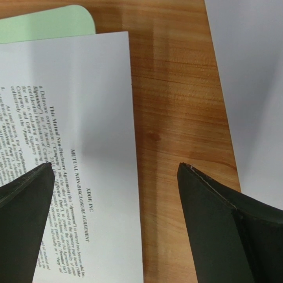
### How much does the wrist need to advance for the fingertips to be even with the printed sheet at pixel (14,100)?
0.062 metres in the pointing direction.

### Compared with the jaws, is the printed sheet at pixel (14,100) on the left or the right?
For the printed sheet at pixel (14,100), it's left.

